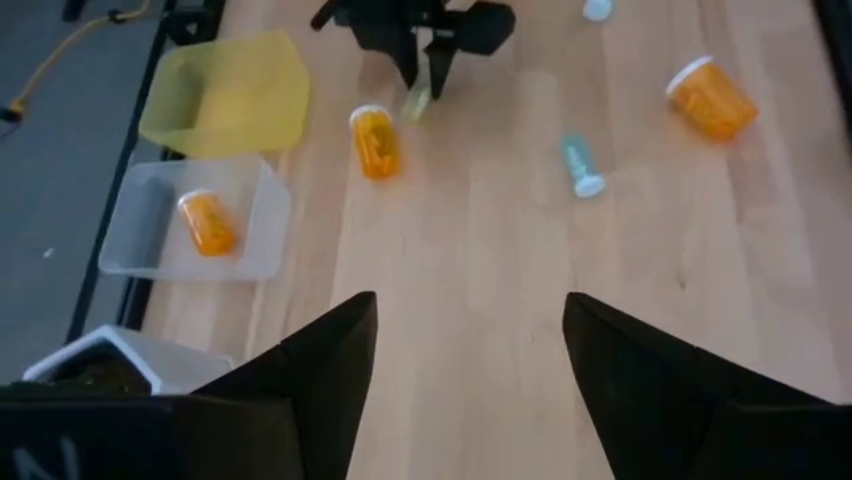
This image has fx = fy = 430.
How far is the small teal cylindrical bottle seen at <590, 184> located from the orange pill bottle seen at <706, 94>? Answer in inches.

5.0

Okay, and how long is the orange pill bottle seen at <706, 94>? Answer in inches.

2.8

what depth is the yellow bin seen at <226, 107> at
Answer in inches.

22.5

